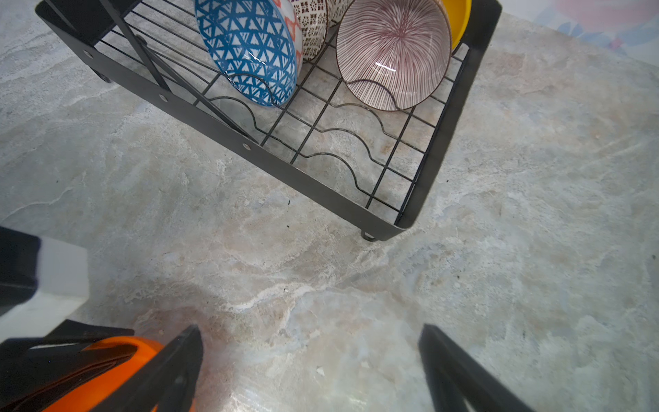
From what the wrist cam shows, up or down to be dead-on the yellow bowl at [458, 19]?
Answer:
up
the dish rack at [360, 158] relative to the jaws, all three axes please
Answer:
right by 6.1 centimeters; up by 1.2 centimeters; forward by 20.6 centimeters
Check: the yellow bowl lies to the left of the end effector? Yes or no?
Answer:
no
how far forward along the gripper's axis is the yellow bowl relative to the finger tips
Answer:
22.4 centimeters
